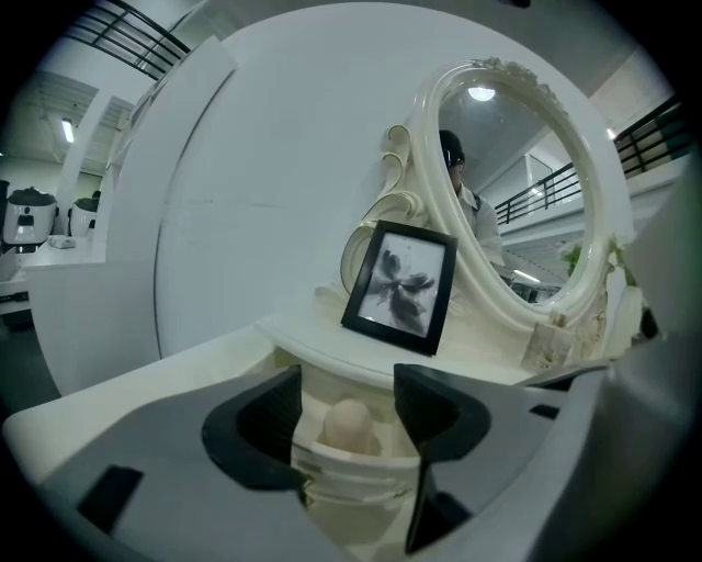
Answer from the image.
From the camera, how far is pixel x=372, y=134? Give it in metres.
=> Around 0.246m.
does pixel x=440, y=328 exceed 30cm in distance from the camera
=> nope
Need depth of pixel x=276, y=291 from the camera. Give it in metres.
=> Approximately 0.329m.
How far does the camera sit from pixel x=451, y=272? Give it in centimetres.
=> Looks like 18.5cm.
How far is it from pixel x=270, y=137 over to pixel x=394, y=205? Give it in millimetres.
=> Somewhere around 381mm.
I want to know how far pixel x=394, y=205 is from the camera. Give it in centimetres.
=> 23.0cm.
